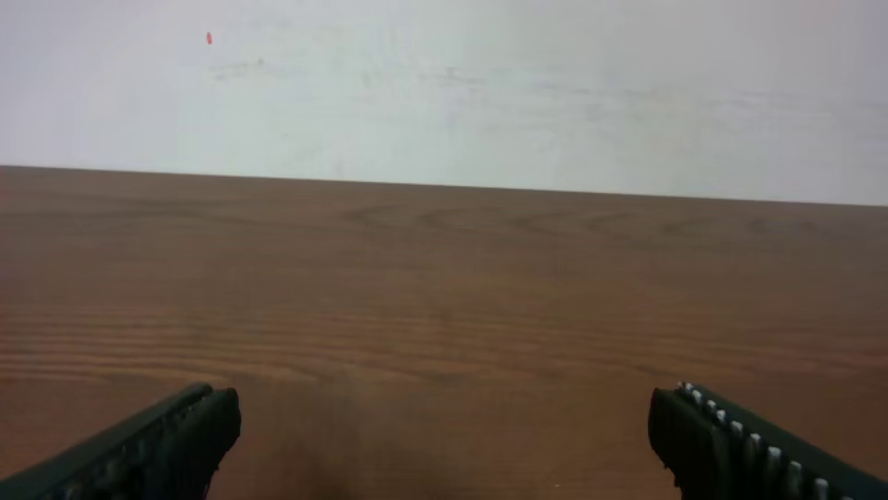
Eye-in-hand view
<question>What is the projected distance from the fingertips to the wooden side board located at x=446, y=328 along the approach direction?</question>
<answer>Roughly 242 mm</answer>
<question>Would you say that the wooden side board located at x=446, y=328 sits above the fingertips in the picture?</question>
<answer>Yes</answer>
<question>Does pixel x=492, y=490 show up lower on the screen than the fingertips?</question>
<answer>Yes</answer>
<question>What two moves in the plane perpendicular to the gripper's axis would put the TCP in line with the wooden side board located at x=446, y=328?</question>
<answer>Left by 1 mm and down by 154 mm</answer>
